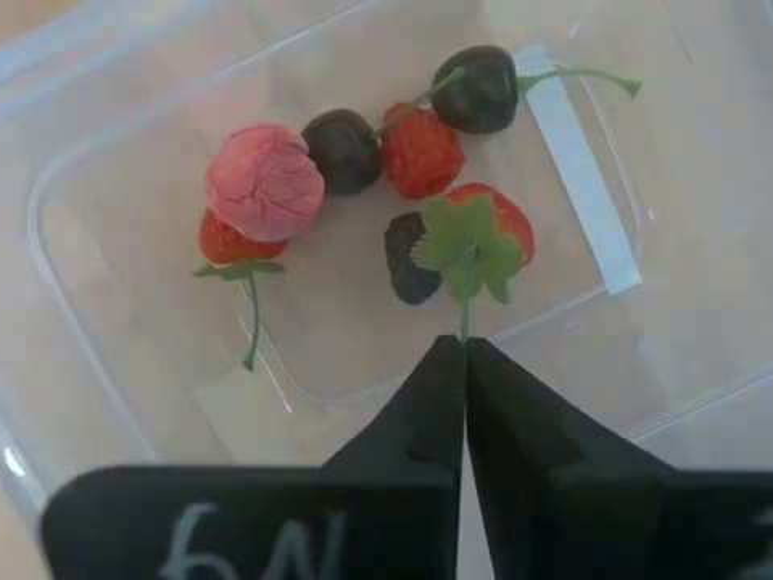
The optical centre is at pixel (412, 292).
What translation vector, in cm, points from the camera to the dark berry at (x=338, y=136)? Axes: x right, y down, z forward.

(-1.9, -4.1, 14.0)

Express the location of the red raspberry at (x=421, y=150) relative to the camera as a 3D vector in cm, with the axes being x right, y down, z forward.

(0.3, -3.7, 14.1)

